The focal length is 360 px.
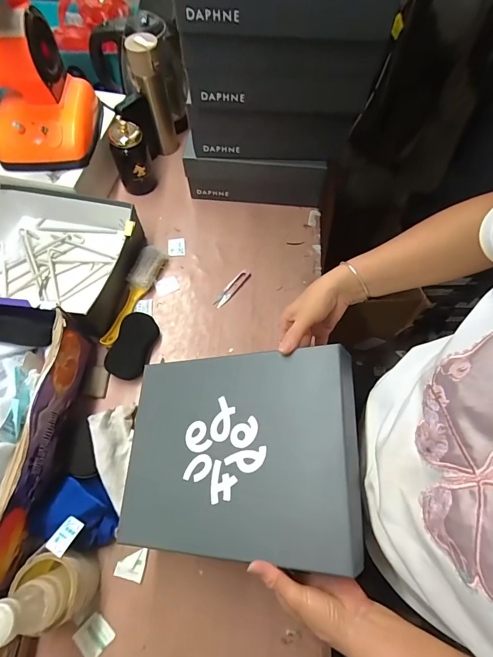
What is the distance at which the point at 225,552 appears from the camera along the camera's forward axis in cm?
40.4

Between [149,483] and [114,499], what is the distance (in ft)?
0.43

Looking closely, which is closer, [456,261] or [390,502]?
[390,502]

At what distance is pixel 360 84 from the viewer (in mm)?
577

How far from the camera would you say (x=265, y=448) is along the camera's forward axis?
0.43 meters

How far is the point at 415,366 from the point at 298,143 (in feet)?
1.67

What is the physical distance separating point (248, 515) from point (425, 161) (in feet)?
3.38

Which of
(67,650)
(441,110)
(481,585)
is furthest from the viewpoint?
(441,110)

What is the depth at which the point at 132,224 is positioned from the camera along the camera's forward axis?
678mm

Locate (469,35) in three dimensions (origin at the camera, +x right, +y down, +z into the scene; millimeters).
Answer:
(488, -640, 789)

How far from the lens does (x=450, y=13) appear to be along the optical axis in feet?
2.62

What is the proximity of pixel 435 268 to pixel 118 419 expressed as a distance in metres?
0.53

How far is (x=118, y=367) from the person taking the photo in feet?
2.13

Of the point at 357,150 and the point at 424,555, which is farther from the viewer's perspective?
the point at 357,150

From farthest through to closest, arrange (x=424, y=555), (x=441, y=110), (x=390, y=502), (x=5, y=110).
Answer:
(x=441, y=110) → (x=5, y=110) → (x=390, y=502) → (x=424, y=555)

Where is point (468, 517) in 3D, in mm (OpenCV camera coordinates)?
(157, 133, 255)

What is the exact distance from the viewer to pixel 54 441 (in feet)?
1.90

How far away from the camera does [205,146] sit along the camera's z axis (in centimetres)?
70.8

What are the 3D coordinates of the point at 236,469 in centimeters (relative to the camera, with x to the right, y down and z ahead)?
(-1.2, 16.9, 43.1)

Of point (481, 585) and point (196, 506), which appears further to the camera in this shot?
point (196, 506)

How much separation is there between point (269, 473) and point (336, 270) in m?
0.26

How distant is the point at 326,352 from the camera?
0.44 meters

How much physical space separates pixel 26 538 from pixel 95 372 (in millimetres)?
267
